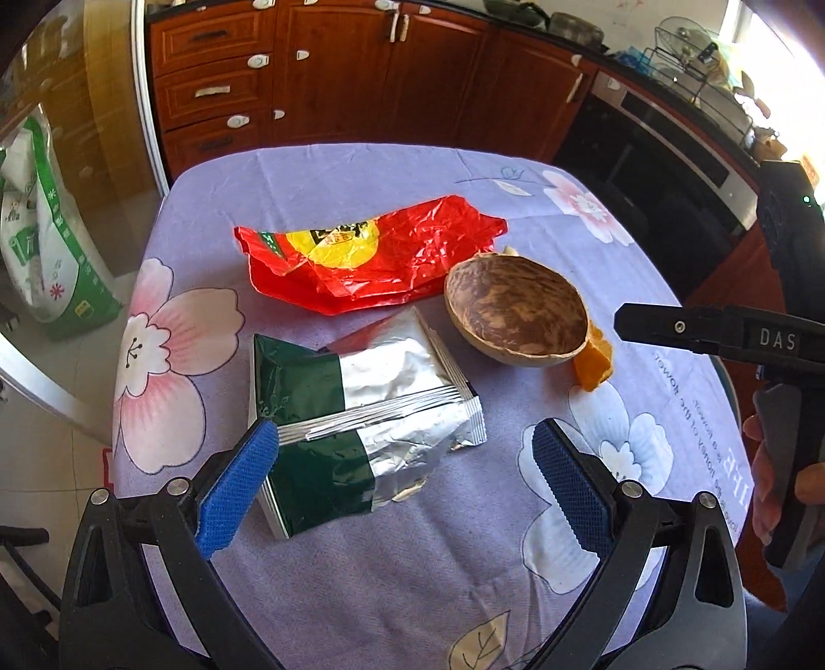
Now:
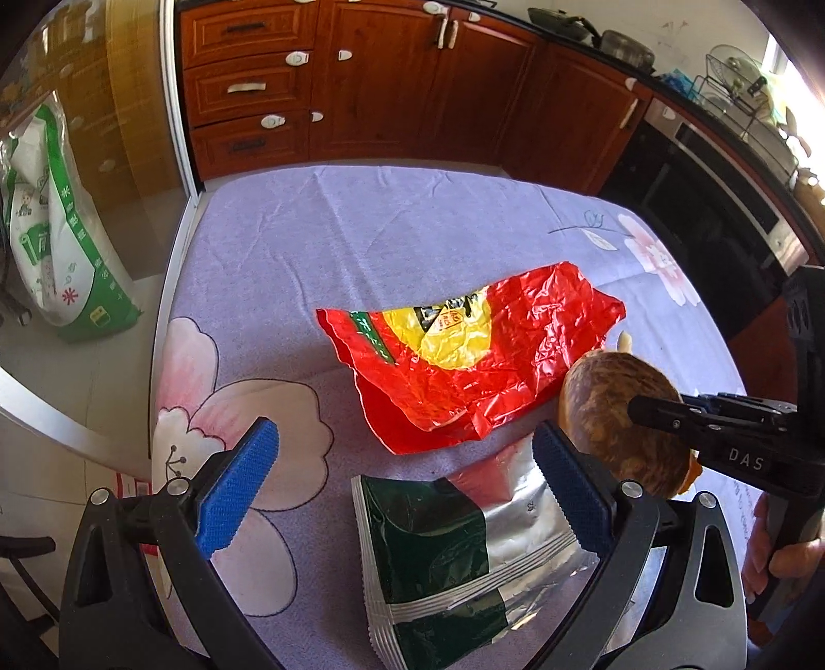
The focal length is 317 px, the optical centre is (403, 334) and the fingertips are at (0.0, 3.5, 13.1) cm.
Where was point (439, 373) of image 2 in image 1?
[323, 269]
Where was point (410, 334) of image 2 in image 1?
[304, 246]
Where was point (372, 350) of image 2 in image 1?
[267, 249]
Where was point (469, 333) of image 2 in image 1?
[356, 247]
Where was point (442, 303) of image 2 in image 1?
[334, 227]
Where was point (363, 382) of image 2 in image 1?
[254, 261]
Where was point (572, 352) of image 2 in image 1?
[452, 259]
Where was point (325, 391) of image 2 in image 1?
[243, 292]
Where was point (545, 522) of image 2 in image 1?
[406, 379]
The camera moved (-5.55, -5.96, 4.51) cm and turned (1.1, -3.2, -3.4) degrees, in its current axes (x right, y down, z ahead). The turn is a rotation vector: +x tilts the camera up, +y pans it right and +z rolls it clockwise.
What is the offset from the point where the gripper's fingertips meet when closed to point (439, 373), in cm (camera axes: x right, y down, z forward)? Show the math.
Same point in image 1: (323, 269)
Lens distortion: small
With the camera's turn undone = (323, 269) rotated by (-1.1, 3.2, 3.4) degrees = (346, 272)
Disparity in y = 272 - 373 = -101 px
Pixels from centre = 272 - 334 = -62 px
Depth = (focal length * move down - pixels from centre * move ahead) / disparity = (317 * (-5.96) - (-62) * 4.51) / (-101) = (-1889.32 - (-279.62)) / (-101) = -1609.7 / (-101) = 15.9 cm
Right of the camera = (x - centre x) * depth / focal length = (439 - 403) * 15.9 / 317 = 1.8 cm
Down from the camera = (y - centre y) * depth / focal length = (373 - 334) * 15.9 / 317 = 2.0 cm
Offset = (right, down, depth) - fingertips = (1.8, 2.0, 15.9) - (0.0, 3.5, 13.1) = (1.8, -1.5, 2.8) cm
Is that point where the fingertips would close? no
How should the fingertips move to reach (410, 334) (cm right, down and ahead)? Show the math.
Same point in image 1: (304, 246)
Lens distortion: too large to triangulate
Estimated depth ~ 16.2 cm
Right of the camera = (x - centre x) * depth / focal length = (410 - 403) * 16.2 / 317 = 0.4 cm
Down from the camera = (y - centre y) * depth / focal length = (334 - 334) * 16.2 / 317 = 0.0 cm
Offset = (right, down, depth) - fingertips = (0.4, 0.0, 16.2) - (0.0, 3.5, 13.1) = (0.4, -3.5, 3.1) cm
Is that point where the fingertips would close? no
